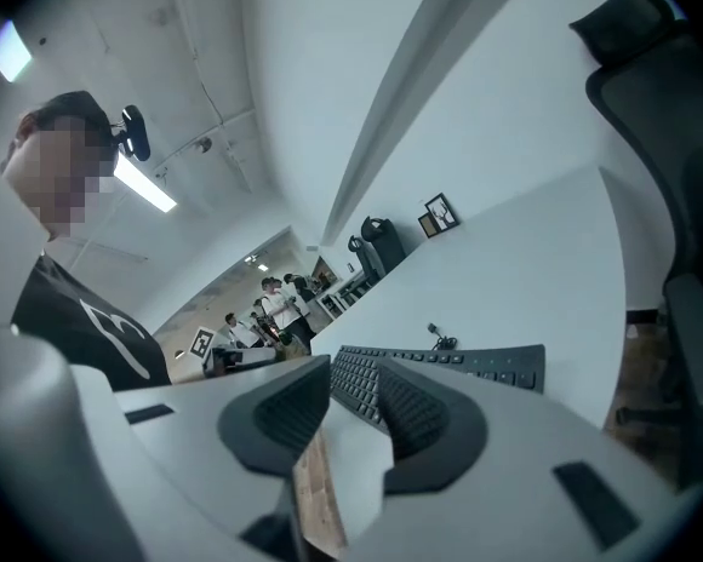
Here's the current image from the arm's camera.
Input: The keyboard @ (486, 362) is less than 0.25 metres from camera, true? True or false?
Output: True.
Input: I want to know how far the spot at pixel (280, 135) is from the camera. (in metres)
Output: 1.451 metres.
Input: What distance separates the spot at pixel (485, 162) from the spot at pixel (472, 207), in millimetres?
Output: 237 millimetres.
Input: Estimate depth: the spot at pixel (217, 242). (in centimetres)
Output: 277.1 centimetres.
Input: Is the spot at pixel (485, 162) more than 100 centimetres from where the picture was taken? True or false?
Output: False.
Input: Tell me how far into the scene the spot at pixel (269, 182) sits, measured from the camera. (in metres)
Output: 3.030 metres.
